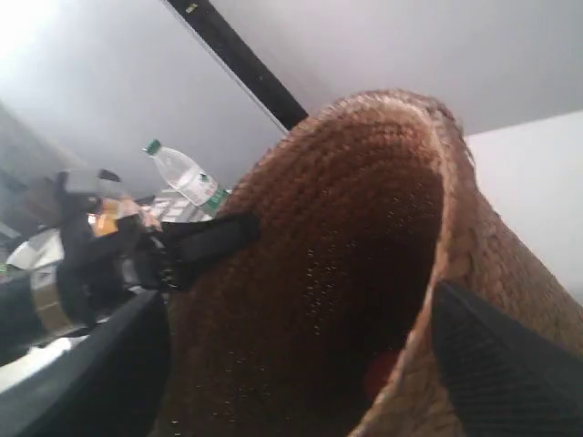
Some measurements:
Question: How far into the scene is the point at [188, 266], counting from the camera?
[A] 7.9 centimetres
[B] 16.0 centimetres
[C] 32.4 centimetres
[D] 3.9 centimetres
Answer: C

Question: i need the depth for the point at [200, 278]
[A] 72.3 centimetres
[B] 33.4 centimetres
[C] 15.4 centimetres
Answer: B

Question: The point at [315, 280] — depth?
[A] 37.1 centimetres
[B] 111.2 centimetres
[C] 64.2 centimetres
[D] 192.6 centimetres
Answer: A

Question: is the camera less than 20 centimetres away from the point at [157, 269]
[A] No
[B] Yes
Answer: A

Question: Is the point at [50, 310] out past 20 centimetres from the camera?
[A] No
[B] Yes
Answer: B

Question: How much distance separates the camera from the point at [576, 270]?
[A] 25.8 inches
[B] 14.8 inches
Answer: B

